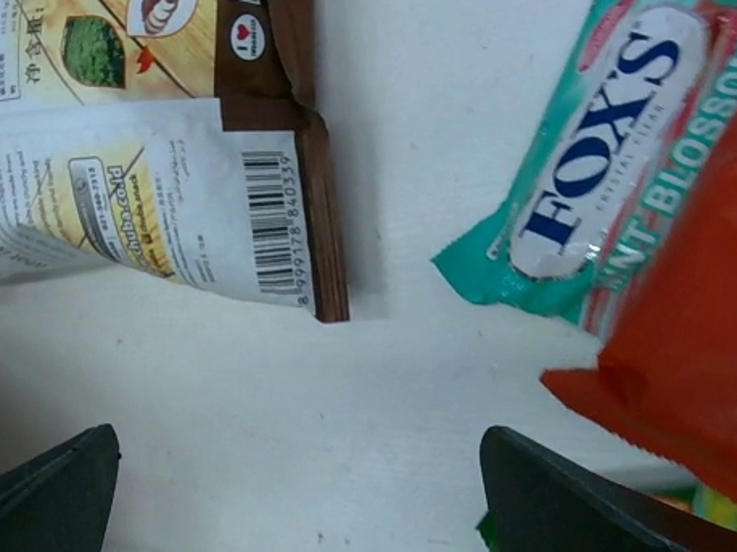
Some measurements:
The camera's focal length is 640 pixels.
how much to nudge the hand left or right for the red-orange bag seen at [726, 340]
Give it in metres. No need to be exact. It comes to 0.11 m right.
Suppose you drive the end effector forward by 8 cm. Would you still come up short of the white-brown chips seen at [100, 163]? yep
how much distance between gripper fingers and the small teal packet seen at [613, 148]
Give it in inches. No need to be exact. roughly 6 in
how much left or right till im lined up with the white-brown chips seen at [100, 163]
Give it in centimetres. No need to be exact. Estimate: 8 cm left.
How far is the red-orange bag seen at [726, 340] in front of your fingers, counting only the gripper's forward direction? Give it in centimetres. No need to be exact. Approximately 3 cm.
